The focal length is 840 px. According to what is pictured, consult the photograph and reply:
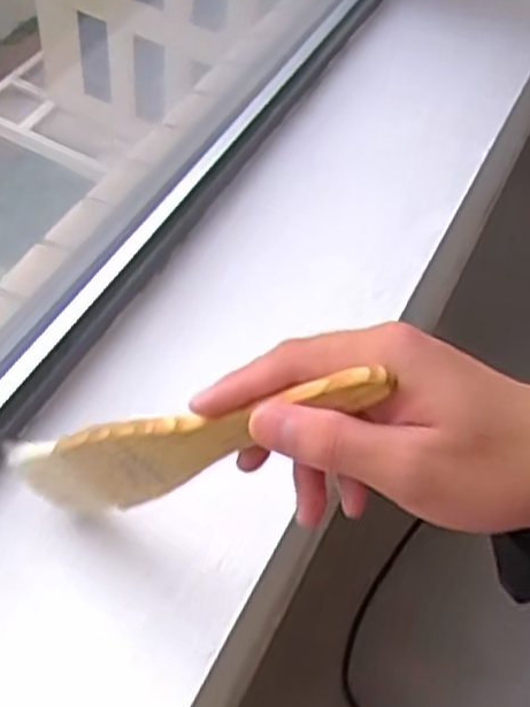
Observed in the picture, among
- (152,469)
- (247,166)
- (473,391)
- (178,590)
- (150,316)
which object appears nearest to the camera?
(473,391)

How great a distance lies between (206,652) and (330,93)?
0.44 meters

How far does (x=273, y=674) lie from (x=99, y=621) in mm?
266

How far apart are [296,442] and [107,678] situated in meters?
0.17

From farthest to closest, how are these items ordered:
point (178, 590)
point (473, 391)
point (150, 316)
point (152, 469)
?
point (150, 316) > point (178, 590) > point (152, 469) > point (473, 391)

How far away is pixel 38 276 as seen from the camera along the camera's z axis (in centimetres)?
54.9

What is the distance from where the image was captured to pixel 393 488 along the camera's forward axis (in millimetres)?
307

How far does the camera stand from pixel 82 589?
41.5 centimetres

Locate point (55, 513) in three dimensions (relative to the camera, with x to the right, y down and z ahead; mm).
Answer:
(-101, 77, 421)

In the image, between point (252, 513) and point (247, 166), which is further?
point (247, 166)

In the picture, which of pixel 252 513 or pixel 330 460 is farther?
pixel 252 513

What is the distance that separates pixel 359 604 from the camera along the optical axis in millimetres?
658

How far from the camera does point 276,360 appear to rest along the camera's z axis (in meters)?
0.33

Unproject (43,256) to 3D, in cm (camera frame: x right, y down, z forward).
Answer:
(-14.5, -6.4, 55.1)

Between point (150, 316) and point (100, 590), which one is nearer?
point (100, 590)

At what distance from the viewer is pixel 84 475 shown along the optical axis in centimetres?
39.7

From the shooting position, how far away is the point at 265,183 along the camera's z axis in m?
0.62

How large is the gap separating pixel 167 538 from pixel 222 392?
122 mm

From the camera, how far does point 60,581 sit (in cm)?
41.4

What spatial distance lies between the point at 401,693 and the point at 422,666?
0.03m

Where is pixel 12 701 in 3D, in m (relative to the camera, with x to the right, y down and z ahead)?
(-0.113, 0.155, 0.396)

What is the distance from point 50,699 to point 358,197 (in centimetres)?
42.1

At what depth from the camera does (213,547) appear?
423 mm
